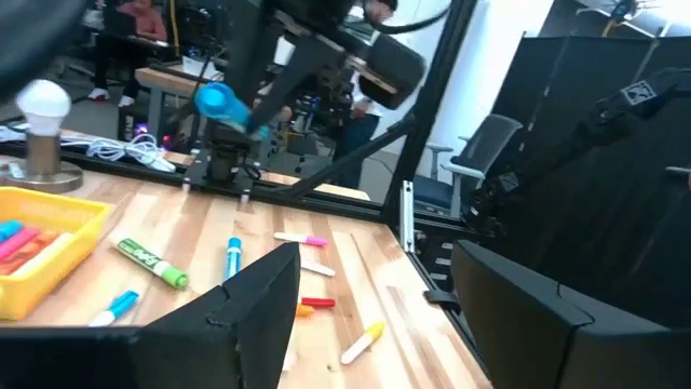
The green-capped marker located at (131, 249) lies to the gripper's left.
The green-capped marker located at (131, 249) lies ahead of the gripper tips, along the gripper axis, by 28.1 centimeters.
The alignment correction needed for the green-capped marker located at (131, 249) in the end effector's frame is 27.7 centimeters left and 14.9 centimeters down.
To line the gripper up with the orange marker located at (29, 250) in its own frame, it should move 35.0 centimeters left and 12.2 centimeters down.
